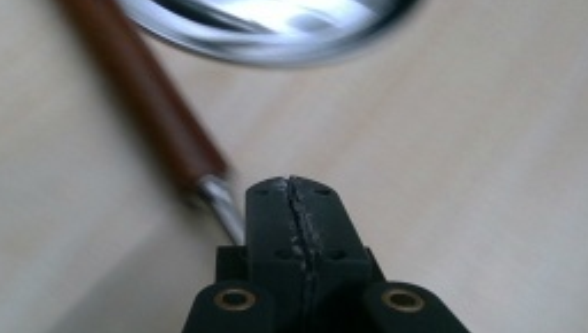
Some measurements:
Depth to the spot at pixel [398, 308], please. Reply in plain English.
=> The image puts the spot at pixel [398, 308] at a depth of 7.1 cm.
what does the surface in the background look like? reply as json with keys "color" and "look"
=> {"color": "light beige", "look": "pale wood-like surface with faint streaks"}
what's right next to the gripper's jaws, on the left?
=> a utensil or tool with a brown handle and a metal shaft is next to the jaws.
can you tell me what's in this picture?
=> a black gripper is beside a brown-handled utensil or tool with a metal shaft, with part of a shiny, round metal dish or bowl at the top, all over a pale surface.
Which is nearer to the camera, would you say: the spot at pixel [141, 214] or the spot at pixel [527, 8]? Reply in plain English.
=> The nearer to the camera, of the spot at pixel [141, 214] and the spot at pixel [527, 8], is the spot at pixel [141, 214].
